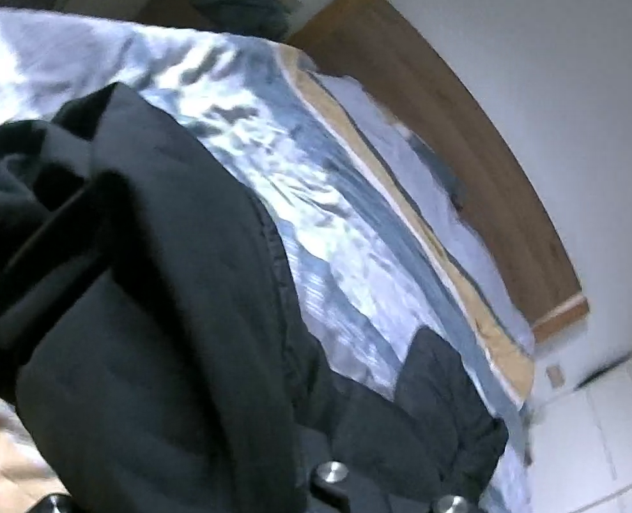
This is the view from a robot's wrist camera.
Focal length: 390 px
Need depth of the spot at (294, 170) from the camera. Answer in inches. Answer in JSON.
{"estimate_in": 24.7}

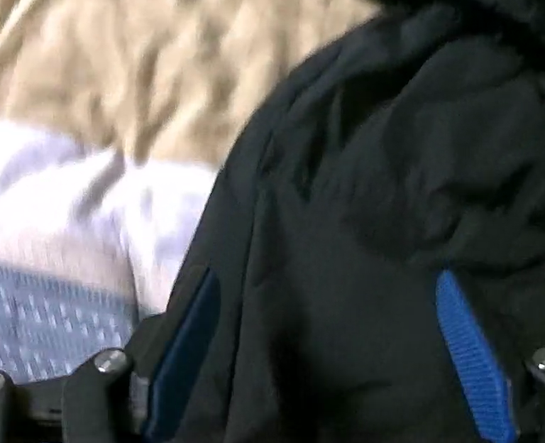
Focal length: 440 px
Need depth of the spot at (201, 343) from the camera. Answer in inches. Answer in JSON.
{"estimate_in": 4.0}

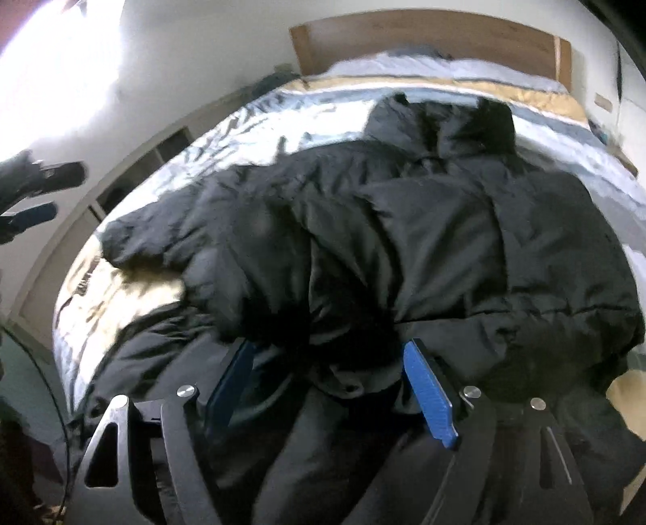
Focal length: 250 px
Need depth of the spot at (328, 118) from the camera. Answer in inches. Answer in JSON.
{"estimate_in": 24.8}

